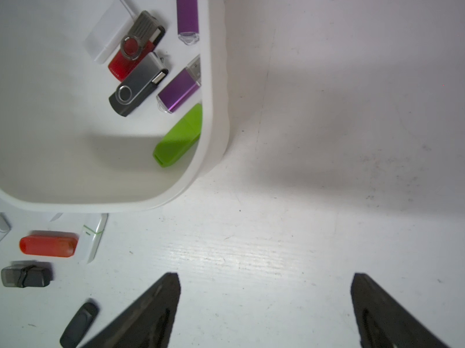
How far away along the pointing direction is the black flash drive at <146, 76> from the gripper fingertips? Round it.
~11 cm.
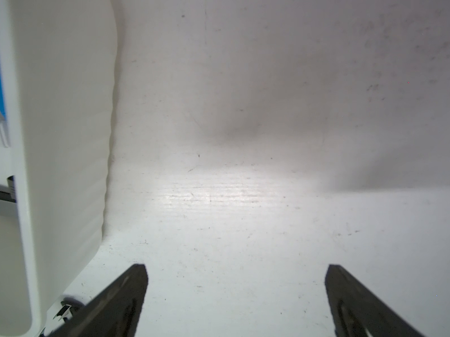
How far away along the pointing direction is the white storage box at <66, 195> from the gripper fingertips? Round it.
~3 cm.
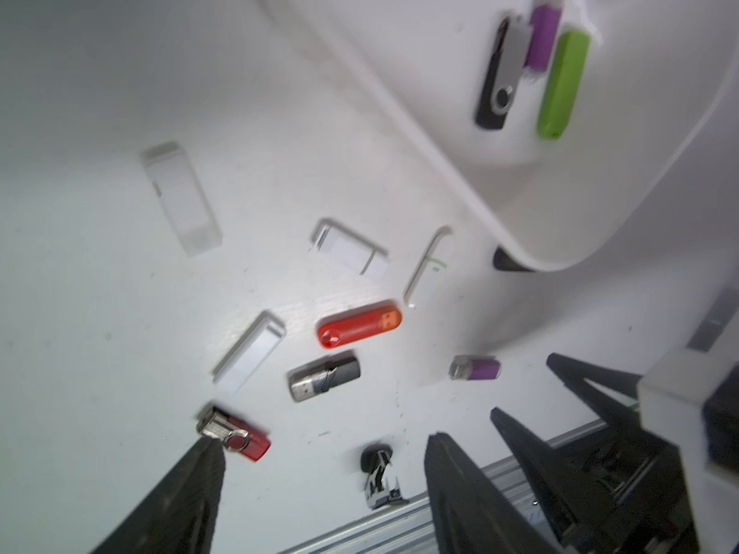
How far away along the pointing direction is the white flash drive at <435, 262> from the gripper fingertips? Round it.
~14 cm.
